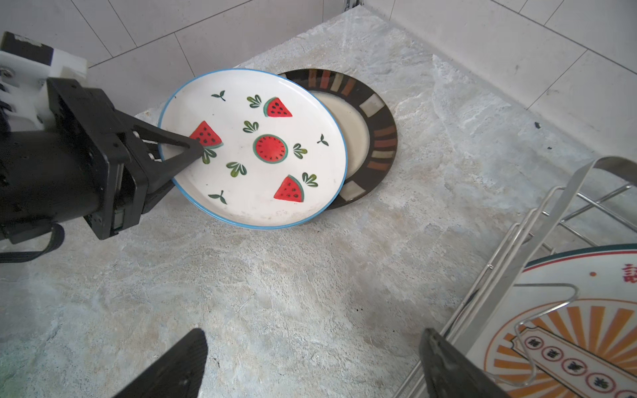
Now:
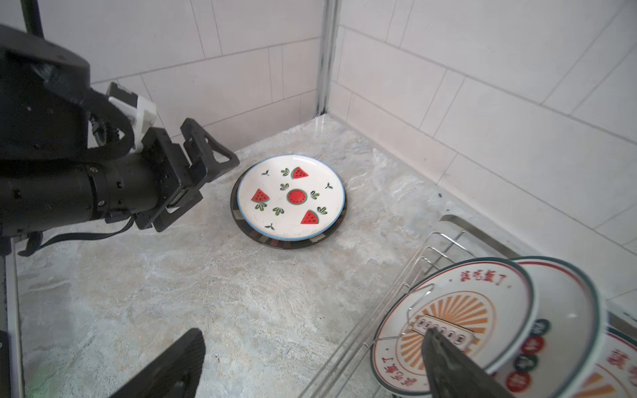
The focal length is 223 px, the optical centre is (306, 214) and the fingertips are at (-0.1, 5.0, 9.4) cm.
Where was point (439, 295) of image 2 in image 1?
[571, 297]
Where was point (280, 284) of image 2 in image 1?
[299, 259]
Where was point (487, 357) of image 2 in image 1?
out of view
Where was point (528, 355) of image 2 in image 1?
out of view
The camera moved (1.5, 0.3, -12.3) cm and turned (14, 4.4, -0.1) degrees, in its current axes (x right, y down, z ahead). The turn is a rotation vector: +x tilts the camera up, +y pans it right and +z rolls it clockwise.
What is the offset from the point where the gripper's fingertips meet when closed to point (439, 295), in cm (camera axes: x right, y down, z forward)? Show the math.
Match in image 1: (571, 297)
Lens distortion: small
Corrected for the turn = (571, 297) rotated by (-14, -4.4, 0.1) degrees = (562, 356)
Parallax in x = 562 - 439 = 123 px
Pixels from centre = 562 - 306 = 256 px
Depth = (focal length * move right - pixels from centre * move ahead) / parallax = (223 * 1.5 - 256 * (-12.3)) / 123 = (334.5 - (-3148.8)) / 123 = 3483.3 / 123 = 28.3 cm
Right of the camera ≈ 16.9 cm
Down from the camera ≈ 9.6 cm
Offset = (right, down, depth) - fingertips = (16.9, 9.6, 28.3) - (-0.1, 5.0, 9.4) = (17.0, 4.6, 18.9) cm
Between the fingers? no
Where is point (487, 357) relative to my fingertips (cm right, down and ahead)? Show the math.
Match in image 1: out of view, so can't triangulate
Depth ≈ 17.0 cm
Right of the camera ≈ 13.8 cm
Down from the camera ≈ 10.1 cm
Offset = (right, down, depth) - fingertips = (13.8, 10.1, 17.0) - (-0.1, 5.0, 9.4) = (13.9, 5.1, 7.6) cm
Between the fingers? no
